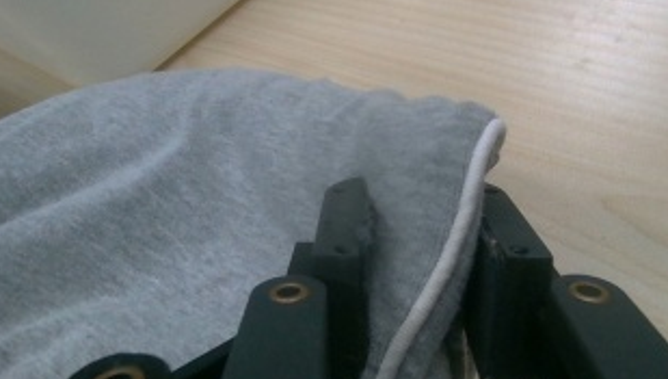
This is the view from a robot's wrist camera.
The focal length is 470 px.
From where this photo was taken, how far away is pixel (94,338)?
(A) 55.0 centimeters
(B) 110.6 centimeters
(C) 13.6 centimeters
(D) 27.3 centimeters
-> C
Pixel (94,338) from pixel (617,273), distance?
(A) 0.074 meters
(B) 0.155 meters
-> B
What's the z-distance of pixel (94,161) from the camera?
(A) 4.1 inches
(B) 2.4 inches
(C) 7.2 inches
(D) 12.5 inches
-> C
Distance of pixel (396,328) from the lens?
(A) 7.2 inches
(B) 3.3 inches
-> B
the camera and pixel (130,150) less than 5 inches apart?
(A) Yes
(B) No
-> B
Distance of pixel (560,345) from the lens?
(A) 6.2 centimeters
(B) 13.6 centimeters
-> A
